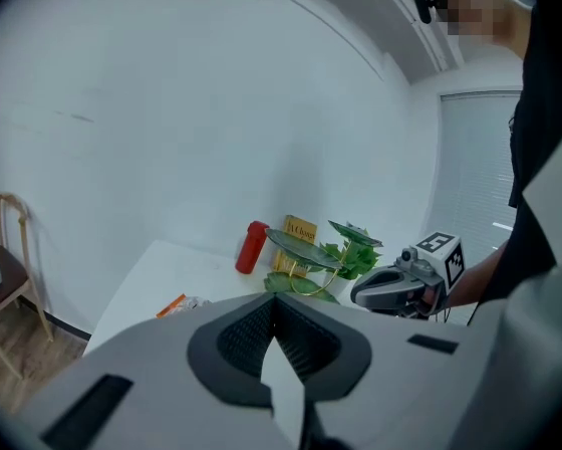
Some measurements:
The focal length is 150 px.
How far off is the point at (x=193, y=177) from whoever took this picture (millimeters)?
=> Looks like 449 millimeters.
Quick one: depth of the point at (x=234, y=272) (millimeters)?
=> The camera is 466 millimeters from the point at (x=234, y=272).
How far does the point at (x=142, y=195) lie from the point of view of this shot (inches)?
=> 15.2 inches or so.
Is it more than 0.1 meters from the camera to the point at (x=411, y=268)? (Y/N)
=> Y
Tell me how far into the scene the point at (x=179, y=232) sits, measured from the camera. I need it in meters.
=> Estimated at 0.467 meters.
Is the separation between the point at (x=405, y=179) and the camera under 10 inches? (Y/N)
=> N
